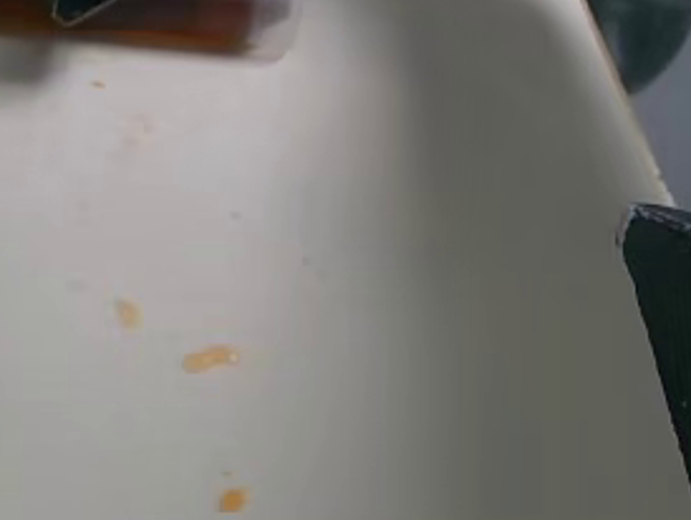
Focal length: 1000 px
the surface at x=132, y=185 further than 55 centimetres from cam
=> No.
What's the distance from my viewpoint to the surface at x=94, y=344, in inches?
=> About 9.0 inches.
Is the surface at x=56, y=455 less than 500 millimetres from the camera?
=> Yes.
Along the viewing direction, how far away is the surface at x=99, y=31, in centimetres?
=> About 33.0 centimetres.
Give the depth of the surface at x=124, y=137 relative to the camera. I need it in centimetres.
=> About 28.9 centimetres.
